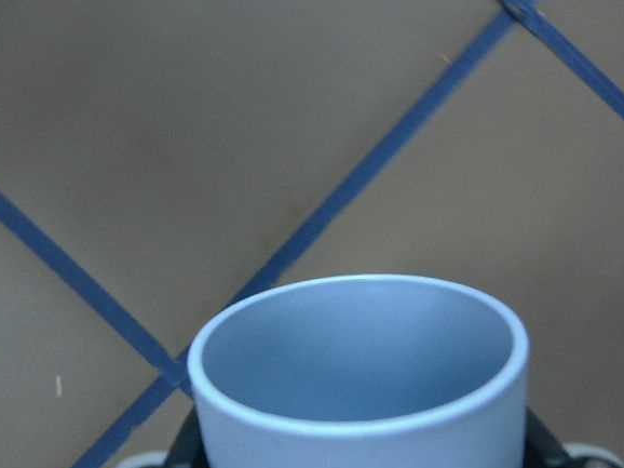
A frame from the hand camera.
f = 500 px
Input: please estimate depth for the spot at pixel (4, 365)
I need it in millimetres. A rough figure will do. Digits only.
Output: 230
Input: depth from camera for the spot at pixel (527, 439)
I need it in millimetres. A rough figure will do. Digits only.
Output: 110
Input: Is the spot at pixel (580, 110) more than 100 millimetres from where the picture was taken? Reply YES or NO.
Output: YES
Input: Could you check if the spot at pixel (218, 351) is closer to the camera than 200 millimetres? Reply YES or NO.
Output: YES
